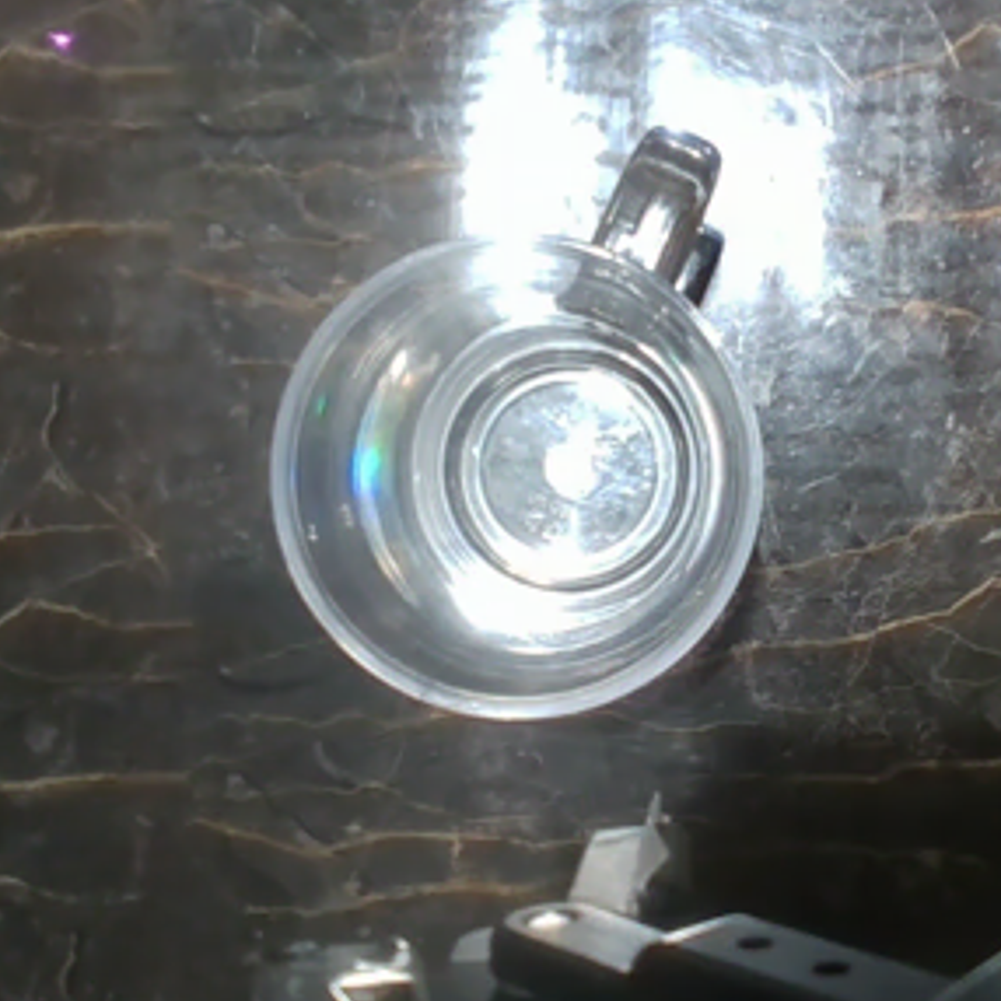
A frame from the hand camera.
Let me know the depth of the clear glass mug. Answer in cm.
About 42.1 cm.

